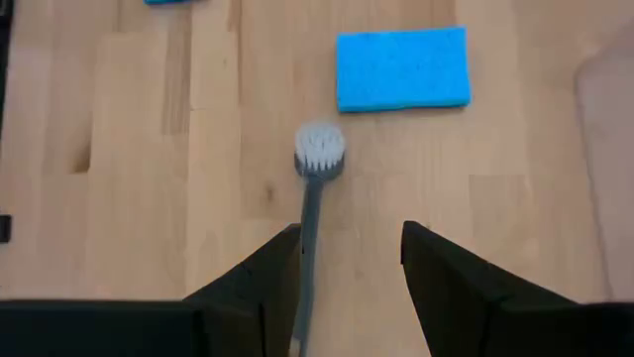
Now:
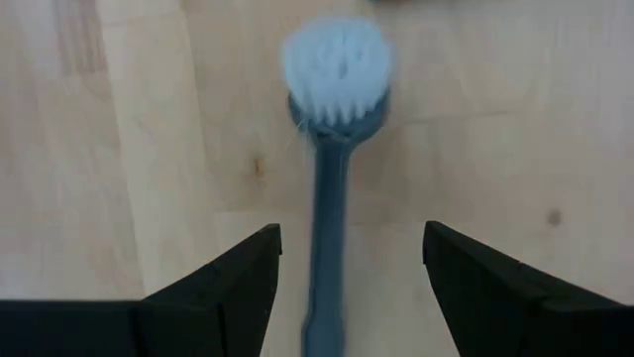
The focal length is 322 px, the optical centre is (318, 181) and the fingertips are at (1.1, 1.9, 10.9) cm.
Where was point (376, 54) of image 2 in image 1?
[338, 139]
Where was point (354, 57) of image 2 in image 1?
[327, 140]
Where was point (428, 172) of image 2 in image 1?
[364, 202]
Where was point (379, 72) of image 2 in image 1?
[339, 148]
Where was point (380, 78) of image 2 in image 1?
[339, 151]
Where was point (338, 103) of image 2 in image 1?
[319, 161]
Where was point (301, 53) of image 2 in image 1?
[304, 136]
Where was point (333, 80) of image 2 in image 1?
[317, 149]
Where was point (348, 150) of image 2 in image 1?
[322, 185]
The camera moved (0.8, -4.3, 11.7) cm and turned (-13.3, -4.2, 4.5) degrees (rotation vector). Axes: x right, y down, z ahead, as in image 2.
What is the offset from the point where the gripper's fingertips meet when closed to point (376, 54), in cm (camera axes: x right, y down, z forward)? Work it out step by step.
Same point in image 1: (338, 139)
Lens distortion: small
Corrected for the turn = (338, 139) rotated by (13.3, 4.2, -4.5) degrees = (357, 56)
Shift in x = 357 − 376 = -19 px
Pixels from centre = 357 − 318 = 39 px
Depth = (focal length × move right − pixels from centre × move ahead) / shift = (322 × 0.8 − 39 × 11.7) / (-19) = (257.6 − 456.3) / (-19) = -198.7 / (-19) = 10.5 cm
Right of the camera = (x − centre x) × depth / focal length = (376 − 318) × 10.5 / 322 = 1.9 cm
Down from the camera = (y − centre y) × depth / focal length = (54 − 181) × 10.5 / 322 = -4.1 cm
Offset = (right, down, depth) − fingertips = (1.9, -4.1, 10.5) − (1.1, 1.9, 10.9) = (0.8, -6.0, -0.4) cm
Would the fingertips close on that exact spot? no
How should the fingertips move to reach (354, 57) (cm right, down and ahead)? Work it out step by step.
Same point in image 1: (327, 140)
Lens distortion: small
Corrected for the turn = (327, 140) rotated by (13.3, 4.2, -4.5) degrees = (346, 58)
Shift in x = 346 − 354 = -8 px, too small to triangulate
Estimated depth ≈ 11.1 cm
Right of the camera = (x − centre x) × depth / focal length = (354 − 318) × 11.1 / 322 = 1.2 cm
Down from the camera = (y − centre y) × depth / focal length = (57 − 181) × 11.1 / 322 = -4.3 cm
Offset = (right, down, depth) − fingertips = (1.2, -4.3, 11.1) − (1.1, 1.9, 10.9) = (0.1, -6.2, 0.2) cm
Would the fingertips close on that exact spot? no
